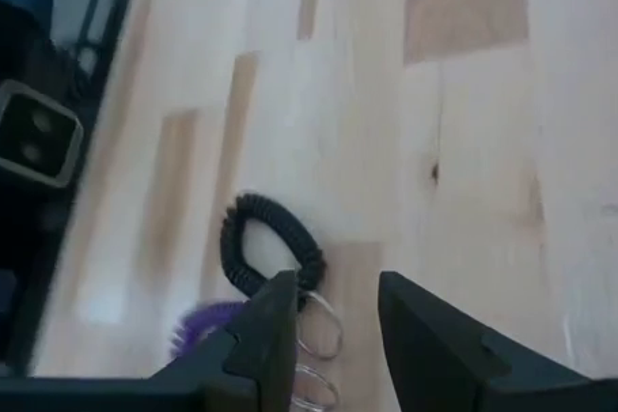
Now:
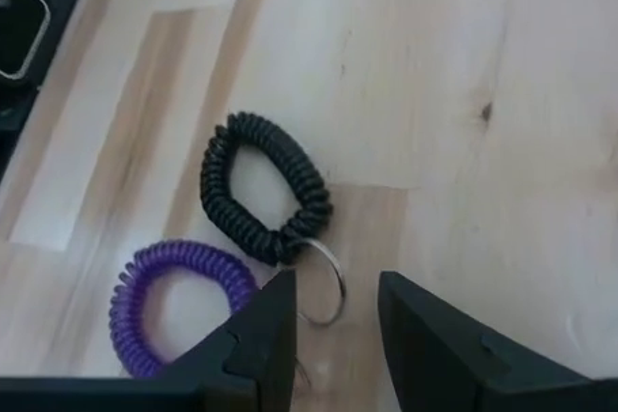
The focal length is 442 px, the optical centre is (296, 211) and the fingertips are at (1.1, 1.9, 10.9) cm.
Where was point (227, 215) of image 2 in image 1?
[245, 278]
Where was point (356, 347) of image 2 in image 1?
[355, 371]
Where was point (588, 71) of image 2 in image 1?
[508, 129]
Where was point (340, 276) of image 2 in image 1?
[336, 319]
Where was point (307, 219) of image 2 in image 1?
[307, 276]
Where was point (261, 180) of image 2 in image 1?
[268, 248]
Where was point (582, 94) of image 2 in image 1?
[504, 149]
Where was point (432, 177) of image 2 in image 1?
[398, 230]
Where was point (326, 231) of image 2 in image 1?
[323, 284]
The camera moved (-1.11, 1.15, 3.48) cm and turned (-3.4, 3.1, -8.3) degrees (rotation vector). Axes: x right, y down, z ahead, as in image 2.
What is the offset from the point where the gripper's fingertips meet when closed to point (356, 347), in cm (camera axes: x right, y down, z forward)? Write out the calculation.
Match in image 1: (355, 371)
Lens distortion: small
Without the rotation = (355, 371) rotated by (3.4, -3.1, 8.3) degrees = (309, 346)
Shift in x = 309 − 356 = -47 px
Pixels from centre = 309 − 296 = 13 px
Depth = (focal length × move right − pixels from centre × move ahead) ÷ shift = (442 × (-1.11) − 13 × 3.48) ÷ (-47) = (-490.62 − 45.24) ÷ (-47) = -535.86 ÷ (-47) = 11.4 cm
Right of the camera = (x − centre x) × depth ÷ focal length = (356 − 296) × 11.4 ÷ 442 = 1.5 cm
Down from the camera = (y − centre y) × depth ÷ focal length = (347 − 211) × 11.4 ÷ 442 = 3.5 cm
From the fingertips = (right, down, depth) − fingertips = (1.5, 3.5, 11.4) − (1.1, 1.9, 10.9) = (0.4, 1.6, 0.5) cm
Would closing now pinch that exact spot? maybe
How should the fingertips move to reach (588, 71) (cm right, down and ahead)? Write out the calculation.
Match in image 1: (508, 129)
Lens distortion: small
Without the rotation = (508, 129) rotated by (3.4, -3.1, 8.3) degrees = (493, 134)
Shift in x = 493 − 588 = -95 px
Pixels from centre = 493 − 296 = 197 px
Depth = (focal length × move right − pixels from centre × move ahead) ÷ shift = (442 × (-1.11) − 197 × 3.48) ÷ (-95) = (-490.62 − 685.56) ÷ (-95) = -1176.18 ÷ (-95) = 12.4 cm
Right of the camera = (x − centre x) × depth ÷ focal length = (588 − 296) × 12.4 ÷ 442 = 8.2 cm
Down from the camera = (y − centre y) × depth ÷ focal length = (71 − 211) × 12.4 ÷ 442 = -3.9 cm
From the fingertips = (right, down, depth) − fingertips = (8.2, -3.9, 12.4) − (1.1, 1.9, 10.9) = (7.1, -5.8, 1.5) cm
Would closing now pinch that exact spot? no
